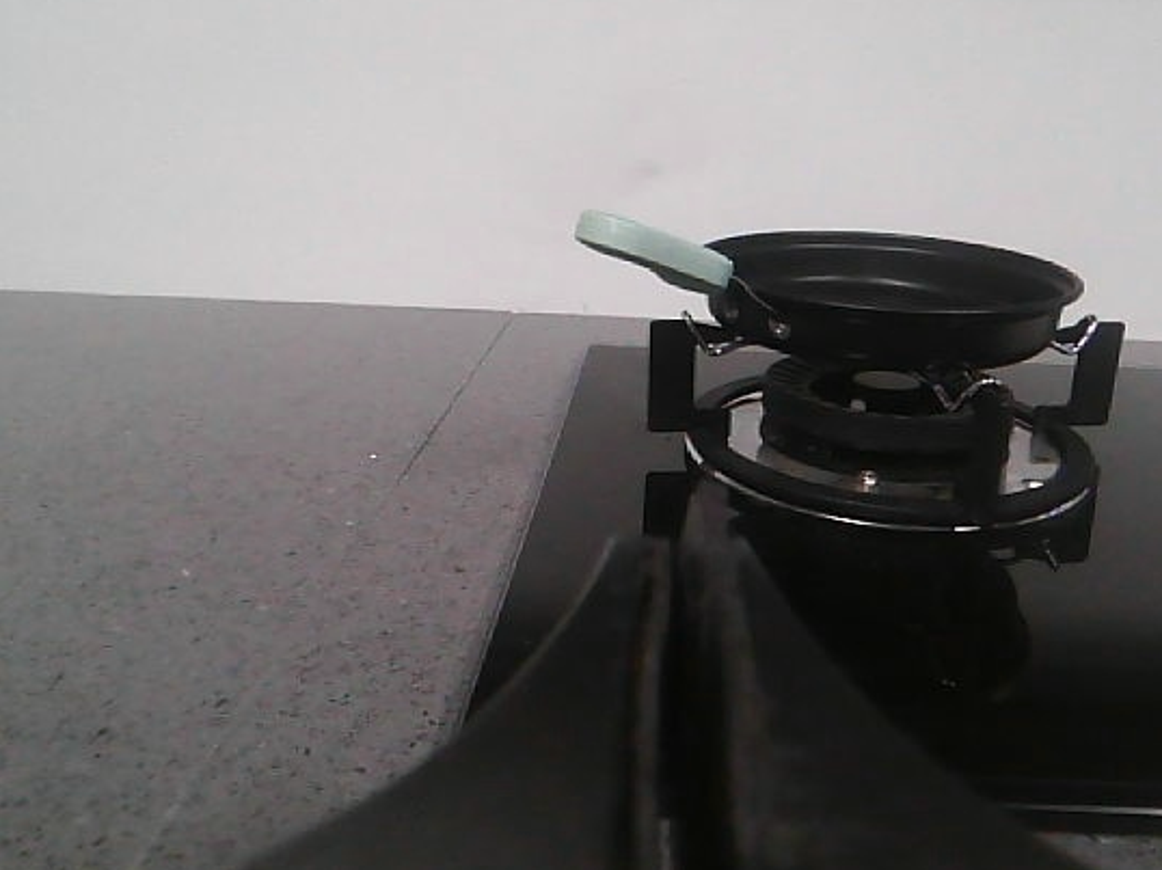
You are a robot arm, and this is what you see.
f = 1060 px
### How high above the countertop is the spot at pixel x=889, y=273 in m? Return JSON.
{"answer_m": 0.076}

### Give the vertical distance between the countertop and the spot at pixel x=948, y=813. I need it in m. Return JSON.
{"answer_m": 0.128}

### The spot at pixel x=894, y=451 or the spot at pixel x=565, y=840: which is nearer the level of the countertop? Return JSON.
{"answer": "spot at pixel x=894, y=451"}

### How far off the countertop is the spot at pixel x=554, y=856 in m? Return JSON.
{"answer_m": 0.129}

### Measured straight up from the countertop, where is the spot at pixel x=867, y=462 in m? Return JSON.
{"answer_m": 0.020}

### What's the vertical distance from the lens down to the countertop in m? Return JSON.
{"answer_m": 0.172}

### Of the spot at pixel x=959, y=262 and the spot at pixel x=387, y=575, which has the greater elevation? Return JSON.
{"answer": "spot at pixel x=959, y=262"}

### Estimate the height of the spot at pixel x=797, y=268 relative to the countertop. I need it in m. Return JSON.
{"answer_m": 0.078}

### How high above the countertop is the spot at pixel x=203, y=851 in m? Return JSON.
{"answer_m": 0.000}

